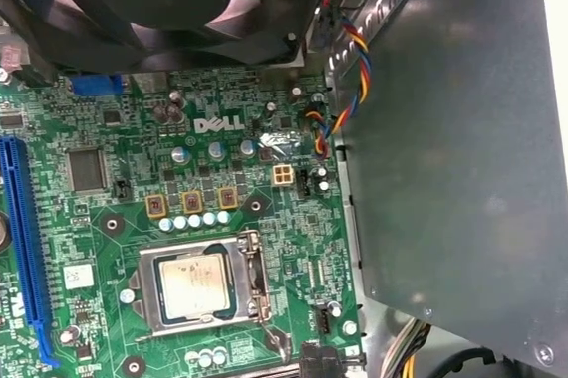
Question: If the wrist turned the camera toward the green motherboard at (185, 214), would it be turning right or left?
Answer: left

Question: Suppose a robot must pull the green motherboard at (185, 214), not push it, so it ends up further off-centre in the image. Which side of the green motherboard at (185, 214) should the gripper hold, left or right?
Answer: left

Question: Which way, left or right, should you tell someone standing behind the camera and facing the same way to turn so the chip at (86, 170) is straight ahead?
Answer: left

